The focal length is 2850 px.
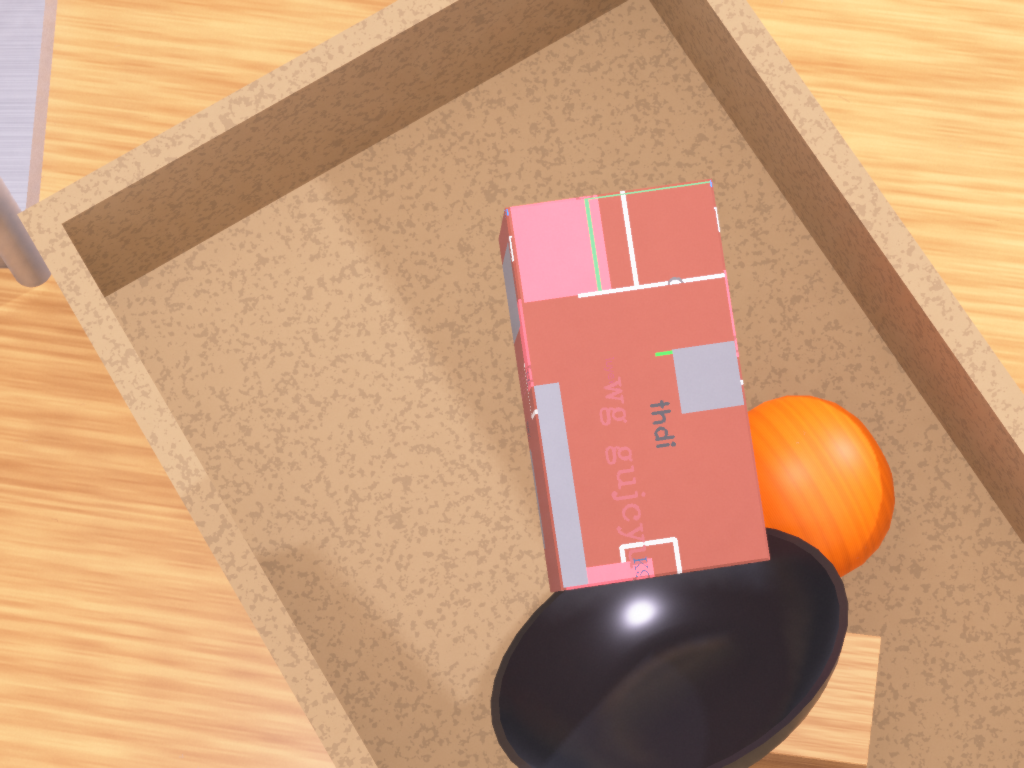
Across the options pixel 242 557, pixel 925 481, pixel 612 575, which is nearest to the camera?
pixel 612 575

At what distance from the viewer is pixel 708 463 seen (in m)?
0.894

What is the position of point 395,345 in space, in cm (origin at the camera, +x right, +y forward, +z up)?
(-4.3, 105.6, 1.4)

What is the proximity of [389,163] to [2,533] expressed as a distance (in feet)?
0.656

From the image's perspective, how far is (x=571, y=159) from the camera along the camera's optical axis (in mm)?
1075

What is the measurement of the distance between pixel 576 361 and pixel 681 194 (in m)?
0.063

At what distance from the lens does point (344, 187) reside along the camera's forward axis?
1078 millimetres

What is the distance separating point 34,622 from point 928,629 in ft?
1.053

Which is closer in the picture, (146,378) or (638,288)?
(638,288)

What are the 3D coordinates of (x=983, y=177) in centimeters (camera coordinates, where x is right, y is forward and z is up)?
(17.6, 106.3, 7.7)

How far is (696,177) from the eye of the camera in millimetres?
1069

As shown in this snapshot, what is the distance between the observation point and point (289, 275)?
42.05 inches

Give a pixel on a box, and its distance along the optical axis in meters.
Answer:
[631,385], 0.896 meters

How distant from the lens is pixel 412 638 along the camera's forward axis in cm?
101.8

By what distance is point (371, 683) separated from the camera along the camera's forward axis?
1013mm

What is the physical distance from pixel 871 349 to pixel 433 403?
161 mm

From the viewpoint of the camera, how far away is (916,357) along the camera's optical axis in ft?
3.316

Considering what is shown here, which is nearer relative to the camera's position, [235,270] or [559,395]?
[559,395]
